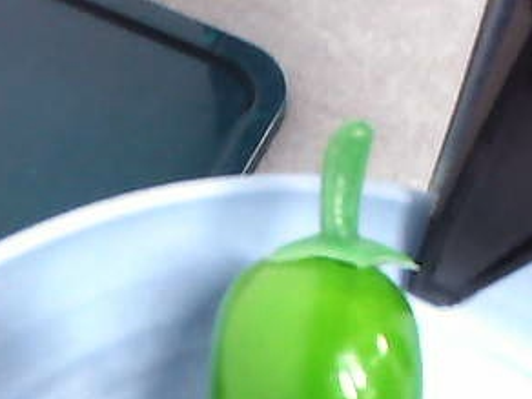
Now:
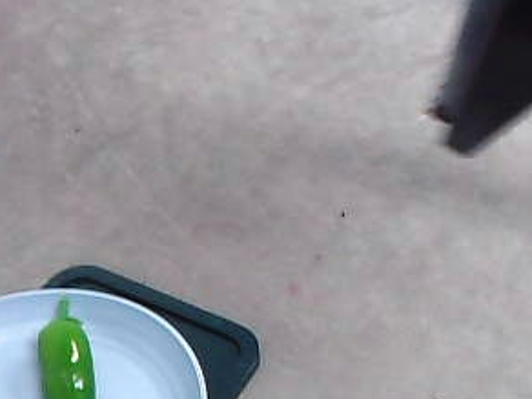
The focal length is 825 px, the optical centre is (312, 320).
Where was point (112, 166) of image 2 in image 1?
out of view
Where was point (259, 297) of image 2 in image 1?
out of view
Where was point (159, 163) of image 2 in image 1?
out of view
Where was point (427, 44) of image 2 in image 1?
out of view
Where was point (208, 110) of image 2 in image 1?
out of view
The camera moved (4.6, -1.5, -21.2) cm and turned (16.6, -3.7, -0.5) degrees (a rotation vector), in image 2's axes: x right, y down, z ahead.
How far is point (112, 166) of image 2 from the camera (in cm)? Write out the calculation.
Same point in image 1: out of view, so can't triangulate
Depth by eye ≈ 67.1 cm
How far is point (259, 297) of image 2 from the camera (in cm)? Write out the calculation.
Same point in image 1: out of view, so can't triangulate
Depth by eye ≈ 58.1 cm
